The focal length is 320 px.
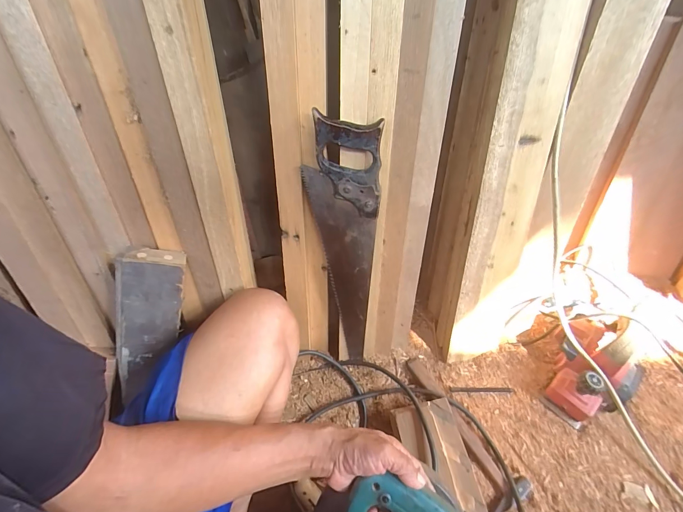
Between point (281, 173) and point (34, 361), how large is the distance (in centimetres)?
31.9

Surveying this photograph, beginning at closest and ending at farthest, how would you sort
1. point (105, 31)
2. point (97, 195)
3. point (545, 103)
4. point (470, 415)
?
1. point (105, 31)
2. point (97, 195)
3. point (545, 103)
4. point (470, 415)

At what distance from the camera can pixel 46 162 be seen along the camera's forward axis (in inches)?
14.61

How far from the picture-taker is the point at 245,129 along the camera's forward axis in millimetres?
697

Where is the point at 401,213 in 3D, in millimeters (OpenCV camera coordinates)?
(96, -69, 516)

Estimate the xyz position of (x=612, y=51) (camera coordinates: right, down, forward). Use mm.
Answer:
(412, -312, 492)

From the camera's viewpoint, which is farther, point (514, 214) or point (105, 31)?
point (514, 214)

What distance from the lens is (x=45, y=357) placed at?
9.99 inches

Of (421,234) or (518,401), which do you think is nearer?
(421,234)

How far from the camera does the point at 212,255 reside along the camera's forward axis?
47.3 cm

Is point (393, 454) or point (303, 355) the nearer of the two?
point (393, 454)

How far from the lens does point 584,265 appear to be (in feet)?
2.788

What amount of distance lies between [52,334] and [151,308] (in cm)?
18.6

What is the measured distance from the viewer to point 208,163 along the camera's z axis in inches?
15.35

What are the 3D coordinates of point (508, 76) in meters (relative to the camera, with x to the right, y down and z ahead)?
(0.244, -0.263, 0.472)

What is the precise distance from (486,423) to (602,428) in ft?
0.725

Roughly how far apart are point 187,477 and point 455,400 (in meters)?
0.503

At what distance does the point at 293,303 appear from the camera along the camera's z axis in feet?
1.919

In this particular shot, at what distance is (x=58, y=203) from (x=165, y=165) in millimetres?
141

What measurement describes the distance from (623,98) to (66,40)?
74.9 cm

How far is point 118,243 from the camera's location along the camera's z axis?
44.6 cm

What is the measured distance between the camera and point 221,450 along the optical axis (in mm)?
341

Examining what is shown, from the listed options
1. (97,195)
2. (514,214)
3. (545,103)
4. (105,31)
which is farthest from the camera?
(514,214)
